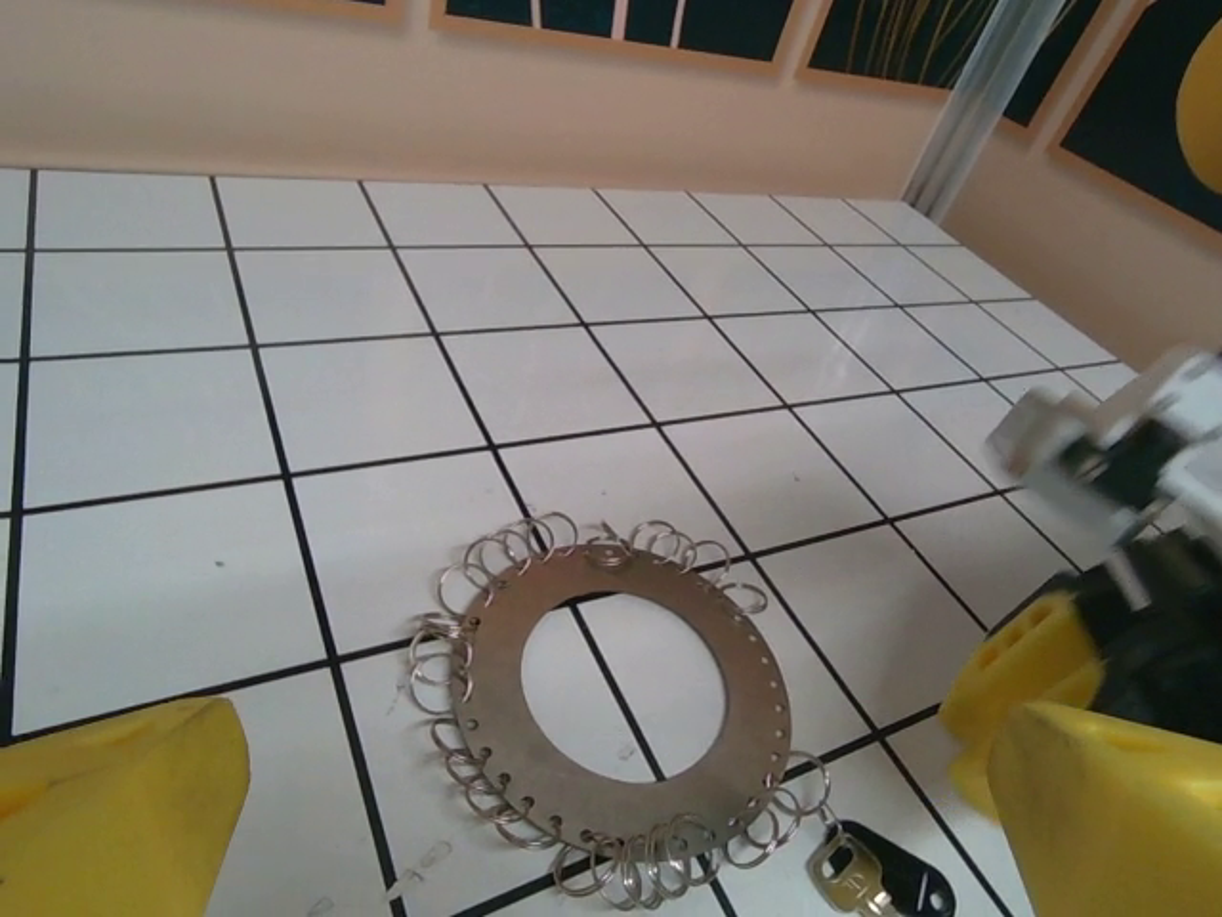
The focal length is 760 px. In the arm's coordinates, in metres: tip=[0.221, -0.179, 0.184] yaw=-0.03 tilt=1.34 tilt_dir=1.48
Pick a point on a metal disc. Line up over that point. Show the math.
Metal disc: pixel (715, 791)
Going straight down, the gripper lands: below the picture
Gap right in the picture ≈ 0.084 m
Gap up in the picture ≈ 0.085 m
Picture right, in the arm's axes = (cos(yaw), sin(yaw)) = (cos(-0.03), sin(-0.03)) = (1.000, -0.030)
Picture up, in the arm's axes = (-sin(yaw), cos(yaw)) = (0.030, 1.000)
Move = gap right × picture right + gap up × picture up = 0.084 × (1.000, -0.030) + 0.085 × (0.030, 1.000) = (0.087, 0.082) m
New position = tip + move = (0.221, -0.179) + (0.087, 0.082) = (0.308, -0.097) m
Length of the move = √(0.087² + 0.082²) = 0.120 m
Lined up before the move (within 0.02 m)? 0.120 ≥ 0.02, so no
